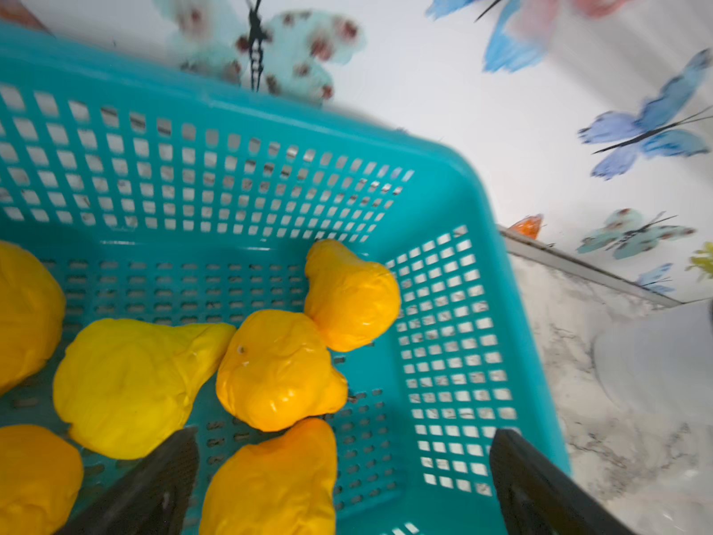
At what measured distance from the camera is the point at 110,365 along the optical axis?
0.124 m

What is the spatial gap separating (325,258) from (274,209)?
4.8 centimetres

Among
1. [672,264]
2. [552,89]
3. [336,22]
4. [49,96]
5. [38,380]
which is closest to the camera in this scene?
[49,96]

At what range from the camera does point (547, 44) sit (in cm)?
22.9

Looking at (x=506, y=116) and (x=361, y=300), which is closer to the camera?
(x=361, y=300)

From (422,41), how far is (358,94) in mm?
59

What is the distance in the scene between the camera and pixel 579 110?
0.277 metres

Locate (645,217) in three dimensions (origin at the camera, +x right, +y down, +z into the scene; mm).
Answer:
(371, -60, 411)

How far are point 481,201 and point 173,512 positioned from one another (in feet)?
0.707

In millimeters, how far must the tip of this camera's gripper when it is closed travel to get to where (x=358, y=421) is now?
145

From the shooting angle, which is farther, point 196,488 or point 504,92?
point 504,92

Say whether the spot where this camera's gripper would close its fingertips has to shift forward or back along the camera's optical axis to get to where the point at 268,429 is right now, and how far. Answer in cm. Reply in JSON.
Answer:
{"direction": "forward", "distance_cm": 5.9}

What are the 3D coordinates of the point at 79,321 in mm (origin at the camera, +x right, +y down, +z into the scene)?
(-161, 29, 164)

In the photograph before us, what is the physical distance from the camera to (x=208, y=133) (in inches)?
5.74

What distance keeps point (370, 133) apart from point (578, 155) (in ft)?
0.872

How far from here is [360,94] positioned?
0.258m

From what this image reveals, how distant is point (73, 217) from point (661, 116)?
0.459 m

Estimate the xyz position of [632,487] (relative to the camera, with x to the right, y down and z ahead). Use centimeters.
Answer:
(32.2, 24.1, 36.7)

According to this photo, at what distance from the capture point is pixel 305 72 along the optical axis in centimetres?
23.9

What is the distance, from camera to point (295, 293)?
9.23 inches

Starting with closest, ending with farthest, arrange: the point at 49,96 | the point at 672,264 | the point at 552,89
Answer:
the point at 49,96, the point at 552,89, the point at 672,264

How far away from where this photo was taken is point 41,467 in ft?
0.352

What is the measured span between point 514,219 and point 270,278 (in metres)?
0.338

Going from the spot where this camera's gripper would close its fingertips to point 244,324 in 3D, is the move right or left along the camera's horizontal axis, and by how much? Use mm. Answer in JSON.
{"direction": "left", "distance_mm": 59}

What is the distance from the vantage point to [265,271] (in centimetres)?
22.8

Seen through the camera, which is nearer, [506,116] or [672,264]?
[506,116]

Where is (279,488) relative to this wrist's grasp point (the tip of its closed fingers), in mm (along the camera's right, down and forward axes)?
(-32, 48, 47)
